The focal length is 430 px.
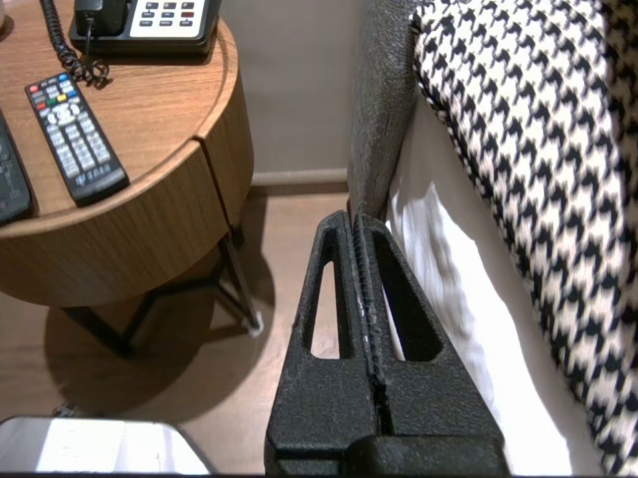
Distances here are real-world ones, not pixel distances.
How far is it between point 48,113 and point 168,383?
1.833 ft

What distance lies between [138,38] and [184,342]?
587 millimetres

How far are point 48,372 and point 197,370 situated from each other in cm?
29.4

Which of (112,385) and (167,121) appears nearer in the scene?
(167,121)

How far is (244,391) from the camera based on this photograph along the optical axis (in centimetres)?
80.4

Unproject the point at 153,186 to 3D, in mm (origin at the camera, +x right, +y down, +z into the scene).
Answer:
(-156, -49, 397)

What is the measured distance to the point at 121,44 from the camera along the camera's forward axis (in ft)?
1.558

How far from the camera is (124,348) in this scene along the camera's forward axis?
2.768ft

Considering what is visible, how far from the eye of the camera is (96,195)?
374 mm

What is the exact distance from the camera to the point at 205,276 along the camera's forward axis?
37.62 inches

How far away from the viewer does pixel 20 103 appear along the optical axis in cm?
46.1

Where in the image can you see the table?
[156, 218]

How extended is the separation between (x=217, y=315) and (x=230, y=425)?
224mm

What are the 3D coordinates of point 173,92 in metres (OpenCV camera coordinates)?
(-0.163, -0.163, 0.473)

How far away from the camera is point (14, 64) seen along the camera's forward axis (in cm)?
49.8

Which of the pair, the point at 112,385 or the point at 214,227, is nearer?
the point at 214,227

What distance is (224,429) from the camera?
0.764m
